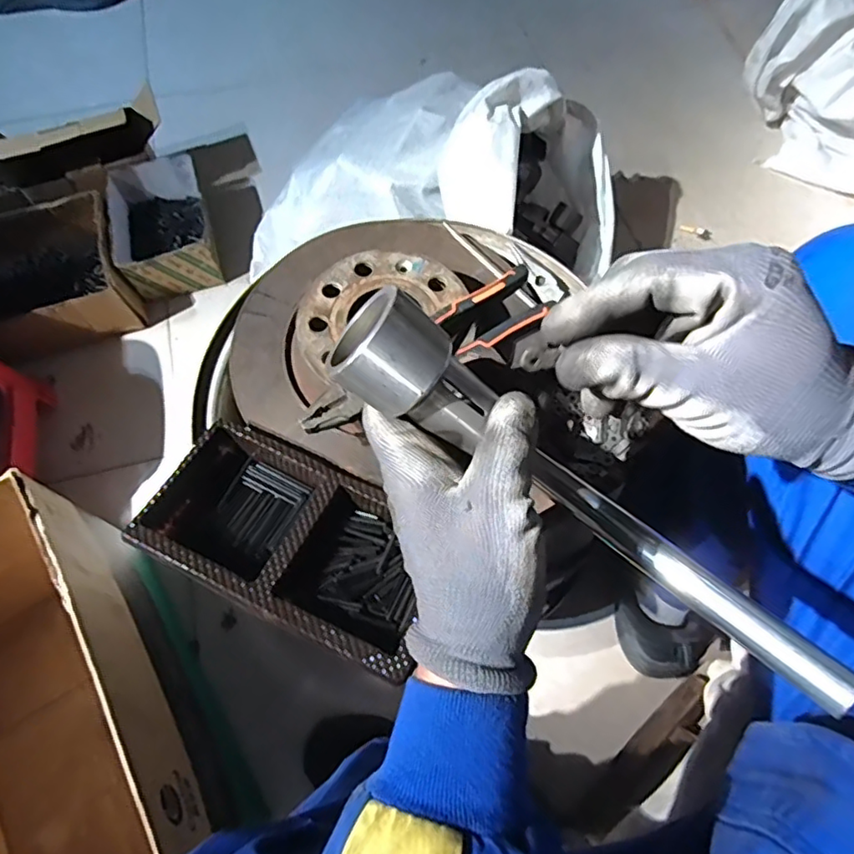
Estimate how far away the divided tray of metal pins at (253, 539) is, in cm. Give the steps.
Opposite edges: (128, 524), (412, 669)
True span ≈ 24.1 cm
Span in the image = √((412 − 128)² + (669 − 524)²) = 319 px
Focal length ≈ 580 px
Distance = focal length × true span ÷ span in the image = 580 × 24.1 ÷ 319 = 43.8 cm
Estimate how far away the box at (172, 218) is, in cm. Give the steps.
Opposite edges: (142, 161), (175, 295)
True span ≈ 23.2 cm
Span in the image = √((175 − 142)² + (295 − 161)²) = 138 px
Distance = focal length × true span ÷ span in the image = 580 × 23.2 ÷ 138 = 97.5 cm
